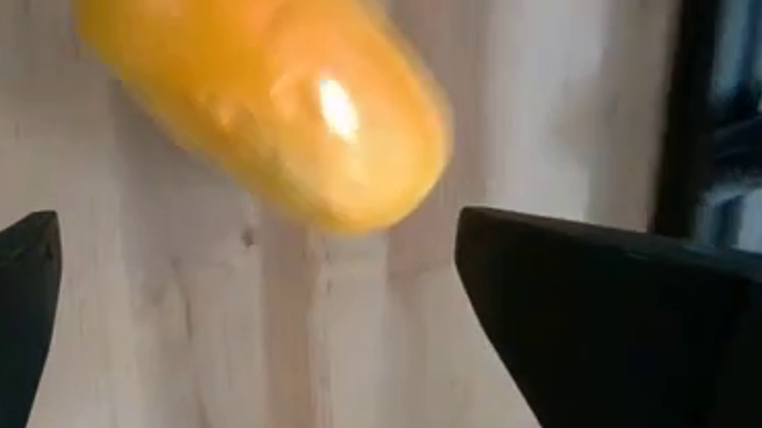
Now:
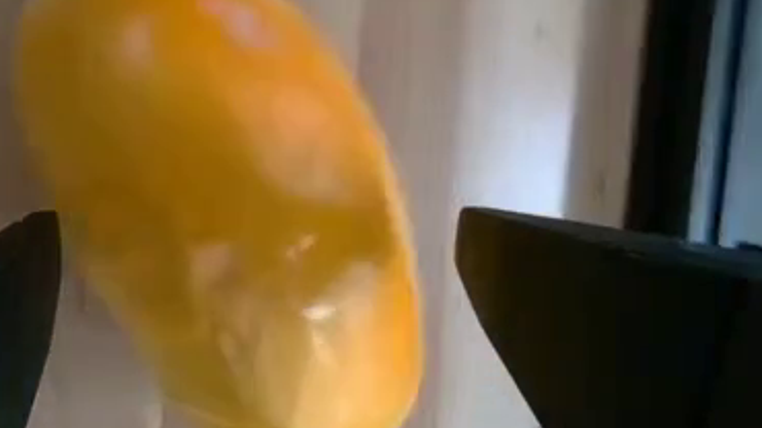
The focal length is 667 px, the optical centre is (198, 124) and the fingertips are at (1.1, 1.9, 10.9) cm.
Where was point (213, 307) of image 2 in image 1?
[243, 137]
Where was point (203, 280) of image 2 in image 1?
[232, 123]
